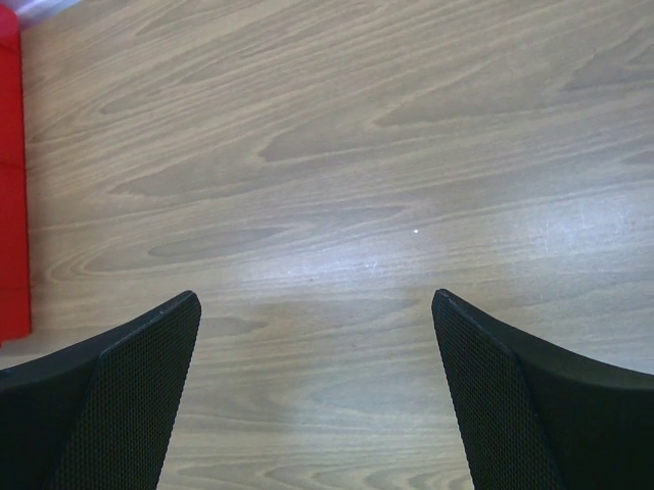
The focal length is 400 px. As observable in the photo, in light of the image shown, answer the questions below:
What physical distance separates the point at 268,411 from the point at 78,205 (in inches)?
12.43

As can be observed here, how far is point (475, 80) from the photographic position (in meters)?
0.295

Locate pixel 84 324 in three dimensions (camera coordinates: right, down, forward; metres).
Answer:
(-0.271, 0.085, 0.438)

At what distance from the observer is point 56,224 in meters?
0.461

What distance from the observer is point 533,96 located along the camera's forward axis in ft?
0.916

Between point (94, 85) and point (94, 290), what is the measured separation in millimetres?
230

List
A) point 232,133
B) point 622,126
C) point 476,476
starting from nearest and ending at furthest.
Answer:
1. point 476,476
2. point 622,126
3. point 232,133

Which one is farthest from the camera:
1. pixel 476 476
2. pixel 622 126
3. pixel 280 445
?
pixel 280 445

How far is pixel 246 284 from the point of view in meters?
0.361

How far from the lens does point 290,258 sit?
0.346 m

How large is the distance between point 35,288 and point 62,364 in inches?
19.22

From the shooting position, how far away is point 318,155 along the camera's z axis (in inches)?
13.38

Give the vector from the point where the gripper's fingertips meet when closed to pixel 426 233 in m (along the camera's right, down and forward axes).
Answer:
(0.079, -0.030, 0.155)

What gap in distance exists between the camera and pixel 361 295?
321 mm

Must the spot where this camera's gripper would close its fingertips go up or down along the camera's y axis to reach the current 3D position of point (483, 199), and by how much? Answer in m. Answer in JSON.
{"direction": "up", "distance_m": 0.054}

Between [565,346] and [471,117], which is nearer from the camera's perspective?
[565,346]

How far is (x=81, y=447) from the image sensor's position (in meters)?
0.080

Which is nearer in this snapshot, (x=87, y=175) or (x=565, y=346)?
(x=565, y=346)

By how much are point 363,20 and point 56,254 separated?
0.416 meters

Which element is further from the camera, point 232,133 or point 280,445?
point 232,133

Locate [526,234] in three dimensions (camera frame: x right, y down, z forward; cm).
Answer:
(13.7, -0.9, 27.8)

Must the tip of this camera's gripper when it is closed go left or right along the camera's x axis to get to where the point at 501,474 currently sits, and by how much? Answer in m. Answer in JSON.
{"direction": "right", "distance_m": 0.046}

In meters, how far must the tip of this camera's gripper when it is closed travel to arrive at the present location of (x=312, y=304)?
0.190

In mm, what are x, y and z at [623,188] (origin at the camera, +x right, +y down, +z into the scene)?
(191, -38, 258)

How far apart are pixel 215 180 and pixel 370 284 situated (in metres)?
0.179

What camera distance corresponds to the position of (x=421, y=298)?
0.995 ft

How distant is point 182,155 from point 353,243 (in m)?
0.199
